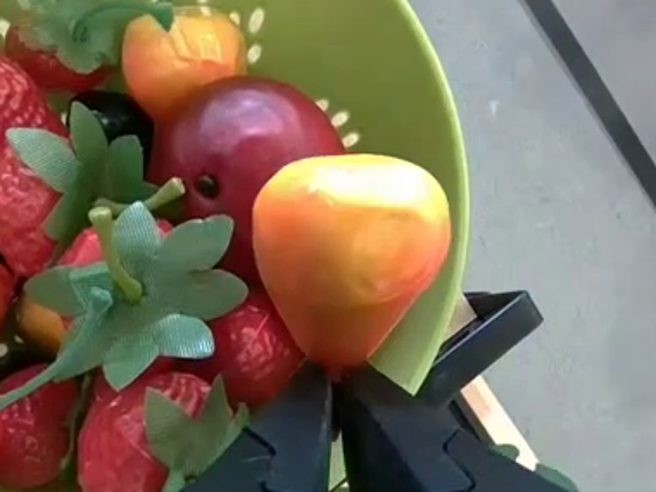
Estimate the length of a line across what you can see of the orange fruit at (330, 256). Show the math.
True size ≈ 3.3 cm
Edges: (280, 316), (409, 162)
Size in pixels = √((409 - 280)² + (316 - 162)²) = 201 px
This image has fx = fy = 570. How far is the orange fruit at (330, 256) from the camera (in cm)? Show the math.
Distance = focal length × true size / size in pixels = 570 × 3.3 / 201 = 9.4 cm
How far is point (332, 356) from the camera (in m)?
0.100
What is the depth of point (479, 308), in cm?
17.9
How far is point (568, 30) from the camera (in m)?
1.416
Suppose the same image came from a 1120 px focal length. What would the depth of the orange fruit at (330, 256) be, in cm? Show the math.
Distance = focal length × true size / size in pixels = 1120 × 3.3 / 201 = 18.4 cm
